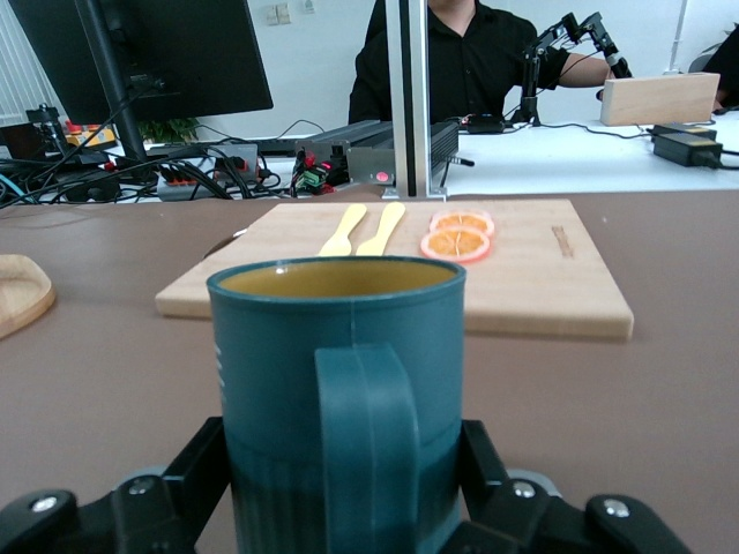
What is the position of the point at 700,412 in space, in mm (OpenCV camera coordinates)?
(154, 61, 208)

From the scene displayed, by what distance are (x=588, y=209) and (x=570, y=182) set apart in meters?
0.139

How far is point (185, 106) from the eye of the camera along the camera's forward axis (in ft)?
2.578

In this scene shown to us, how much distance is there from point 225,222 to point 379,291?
0.439 meters

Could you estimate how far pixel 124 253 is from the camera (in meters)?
0.481

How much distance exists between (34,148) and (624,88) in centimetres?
125.8

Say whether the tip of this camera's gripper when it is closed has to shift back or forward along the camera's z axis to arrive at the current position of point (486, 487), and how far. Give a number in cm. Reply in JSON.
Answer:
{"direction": "back", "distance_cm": 4.8}

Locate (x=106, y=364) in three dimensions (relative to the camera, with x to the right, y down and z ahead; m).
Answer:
(-0.174, 0.054, 0.289)

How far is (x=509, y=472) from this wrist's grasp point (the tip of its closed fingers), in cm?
6.8

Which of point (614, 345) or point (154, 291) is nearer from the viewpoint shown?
point (614, 345)

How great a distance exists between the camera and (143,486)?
10.8 centimetres

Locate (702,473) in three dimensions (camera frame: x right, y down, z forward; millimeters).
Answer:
(133, 77, 179)

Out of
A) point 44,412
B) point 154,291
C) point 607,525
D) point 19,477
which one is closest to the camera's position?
point 607,525

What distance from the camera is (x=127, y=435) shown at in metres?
0.228

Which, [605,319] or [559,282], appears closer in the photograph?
[605,319]

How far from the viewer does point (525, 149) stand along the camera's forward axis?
835 mm

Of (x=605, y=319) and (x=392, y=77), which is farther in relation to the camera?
(x=392, y=77)

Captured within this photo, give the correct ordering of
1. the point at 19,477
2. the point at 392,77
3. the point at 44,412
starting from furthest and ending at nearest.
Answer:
the point at 392,77 > the point at 44,412 > the point at 19,477

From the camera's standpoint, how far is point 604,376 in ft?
0.776

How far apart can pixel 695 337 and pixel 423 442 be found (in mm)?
231

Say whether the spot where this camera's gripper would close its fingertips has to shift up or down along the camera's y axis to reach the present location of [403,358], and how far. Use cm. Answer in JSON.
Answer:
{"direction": "up", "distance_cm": 4.4}

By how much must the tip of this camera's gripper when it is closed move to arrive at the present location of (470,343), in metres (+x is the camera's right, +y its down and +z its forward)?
(0.070, -0.024, 0.111)

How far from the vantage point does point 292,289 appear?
15.6 centimetres

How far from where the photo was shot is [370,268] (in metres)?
0.160

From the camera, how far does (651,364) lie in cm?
24.3

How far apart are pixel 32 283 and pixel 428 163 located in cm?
42.7

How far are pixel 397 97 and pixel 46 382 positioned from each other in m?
0.437
